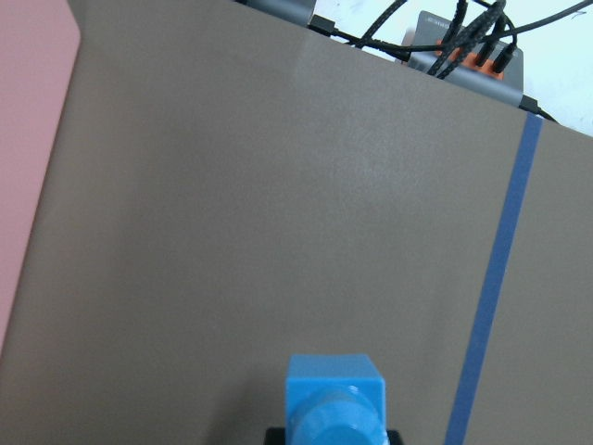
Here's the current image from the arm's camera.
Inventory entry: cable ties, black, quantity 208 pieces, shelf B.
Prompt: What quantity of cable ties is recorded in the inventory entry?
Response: The inventory entry records 208 pieces.

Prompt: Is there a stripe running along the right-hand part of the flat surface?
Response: Yes, there is.

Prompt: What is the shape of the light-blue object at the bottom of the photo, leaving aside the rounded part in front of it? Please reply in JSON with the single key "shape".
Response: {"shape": "cube"}

Prompt: What's the depth to the surface at (195,174)? In mm, please. Format: JSON
Response: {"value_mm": 220}

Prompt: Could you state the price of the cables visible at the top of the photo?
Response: The price of the cables cannot be determined from the photo.

